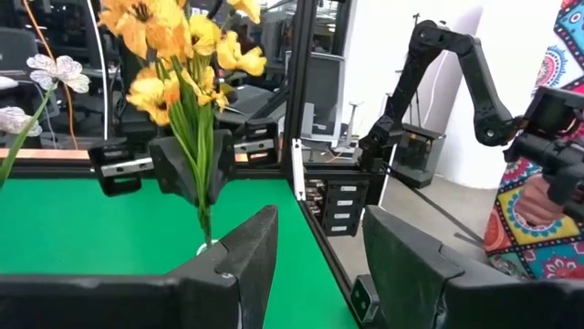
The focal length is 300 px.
Query: I need to know which of pixel (x=292, y=145) and pixel (x=299, y=254) is farther from the camera.
Result: Pixel (x=292, y=145) is more distant.
Query: What's the range from the camera to pixel (x=471, y=183)?
Result: Maybe 246.9 centimetres.
Query: Which is at less depth: pixel (x=435, y=291) or pixel (x=529, y=169)?
Result: Pixel (x=435, y=291) is closer.
Query: Verify: pixel (x=298, y=17) has smaller depth from the camera than pixel (x=294, y=258). Yes or no?
Result: No
Query: Quick check: how far is pixel (x=298, y=17) from pixel (x=299, y=254)?
Result: About 47.8 centimetres apart.
